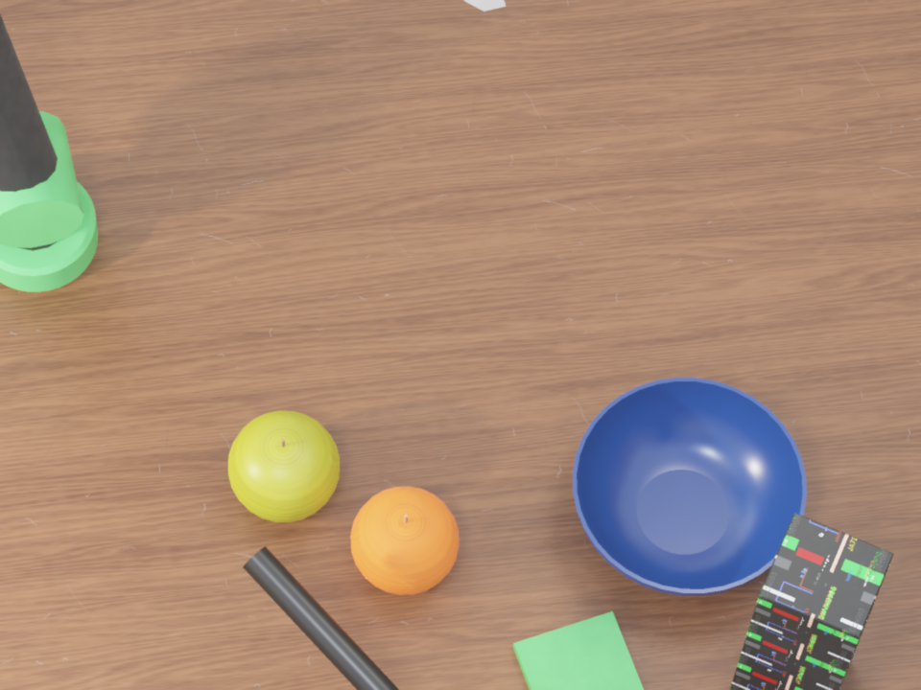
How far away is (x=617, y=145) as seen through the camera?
261.5cm

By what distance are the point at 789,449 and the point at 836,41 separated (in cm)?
38.4

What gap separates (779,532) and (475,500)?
225mm

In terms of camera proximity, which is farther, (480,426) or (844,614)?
(480,426)

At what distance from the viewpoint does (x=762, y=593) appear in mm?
2235

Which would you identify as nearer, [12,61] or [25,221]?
[12,61]

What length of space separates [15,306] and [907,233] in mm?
684

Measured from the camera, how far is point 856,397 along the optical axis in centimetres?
252.8

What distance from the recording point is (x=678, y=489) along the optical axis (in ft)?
8.159

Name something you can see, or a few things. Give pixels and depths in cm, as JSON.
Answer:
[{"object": "box", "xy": [811, 609], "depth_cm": 223.1}]

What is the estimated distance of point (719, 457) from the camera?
249.4cm

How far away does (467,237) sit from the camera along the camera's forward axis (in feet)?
8.452

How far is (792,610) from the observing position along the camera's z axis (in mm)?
2233

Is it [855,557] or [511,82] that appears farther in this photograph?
[511,82]

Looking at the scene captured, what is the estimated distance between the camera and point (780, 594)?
7.332 feet

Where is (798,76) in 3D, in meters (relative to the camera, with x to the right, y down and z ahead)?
(0.266, -0.212, 2.647)

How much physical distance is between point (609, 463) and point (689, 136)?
0.970 feet

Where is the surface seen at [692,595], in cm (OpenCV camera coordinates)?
(16.6, 17.9, 240.5)
